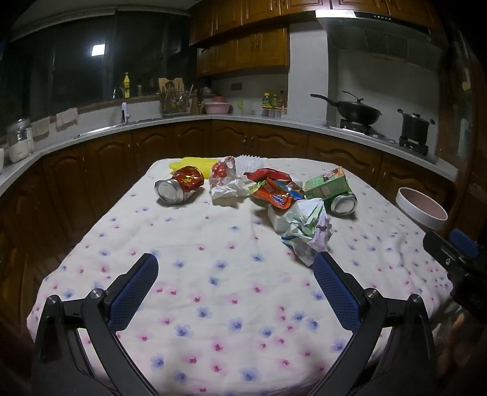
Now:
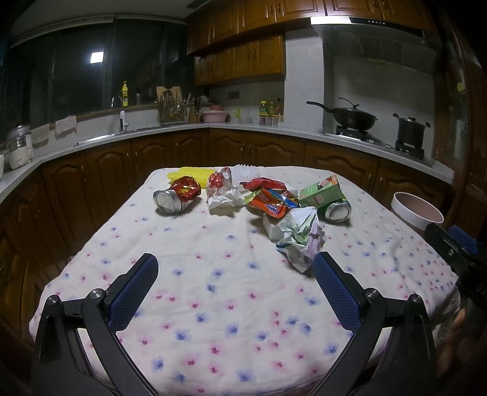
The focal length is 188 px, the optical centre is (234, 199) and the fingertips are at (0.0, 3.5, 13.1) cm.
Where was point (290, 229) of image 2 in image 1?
[296, 220]
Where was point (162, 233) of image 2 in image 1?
[163, 224]
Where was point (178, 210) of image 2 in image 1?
[180, 200]
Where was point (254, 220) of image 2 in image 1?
[258, 211]
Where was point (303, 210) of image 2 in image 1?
[309, 202]
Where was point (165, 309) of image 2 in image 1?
[165, 303]
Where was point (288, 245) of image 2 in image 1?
[294, 238]
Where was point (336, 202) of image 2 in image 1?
[342, 194]
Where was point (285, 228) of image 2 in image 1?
[292, 219]
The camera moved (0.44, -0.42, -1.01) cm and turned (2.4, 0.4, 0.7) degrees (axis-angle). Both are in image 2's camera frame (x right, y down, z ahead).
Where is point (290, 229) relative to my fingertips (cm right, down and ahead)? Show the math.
Same point in image 1: (296, 220)
Lens distortion: small
Corrected for the turn = (296, 220) rotated by (-2.4, -0.4, -0.7) degrees = (295, 227)
Shift in x = 295 − 290 = 5 px, too small to triangulate
Depth by eye ≈ 23.6 cm
Right of the camera ≈ 7.2 cm
Down from the camera ≈ 3.9 cm
Offset = (right, down, depth) − fingertips = (7.2, 3.9, 23.6) − (0.0, 3.5, 13.1) = (7.2, 0.4, 10.5) cm
Would the fingertips close on that exact spot? no
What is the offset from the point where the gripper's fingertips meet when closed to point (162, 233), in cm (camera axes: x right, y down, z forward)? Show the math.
Same point in image 1: (163, 224)
Lens distortion: small
Corrected for the turn = (163, 224) rotated by (-2.4, -0.4, -0.7) degrees = (161, 233)
Shift in x = 161 − 162 = -1 px, too small to triangulate
Depth by eye ≈ 29.6 cm
Right of the camera ≈ -12.1 cm
Down from the camera ≈ 5.7 cm
Offset = (right, down, depth) − fingertips = (-12.1, 5.7, 29.6) − (0.0, 3.5, 13.1) = (-12.1, 2.2, 16.5) cm
Would the fingertips close on that exact spot? no
